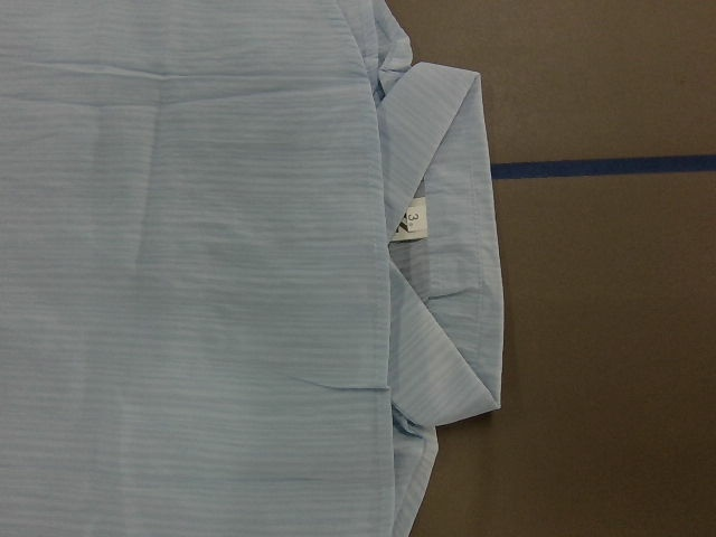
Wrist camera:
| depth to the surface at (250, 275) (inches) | 12.2 |
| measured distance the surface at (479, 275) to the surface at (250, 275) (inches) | 5.3 |
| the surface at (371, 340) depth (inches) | 11.8 |
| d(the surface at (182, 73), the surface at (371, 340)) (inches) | 8.3 |
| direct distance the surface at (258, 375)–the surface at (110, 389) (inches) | 3.5 |
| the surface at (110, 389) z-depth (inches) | 12.1 |
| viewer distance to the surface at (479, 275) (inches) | 11.7 |
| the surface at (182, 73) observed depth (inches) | 13.3 |
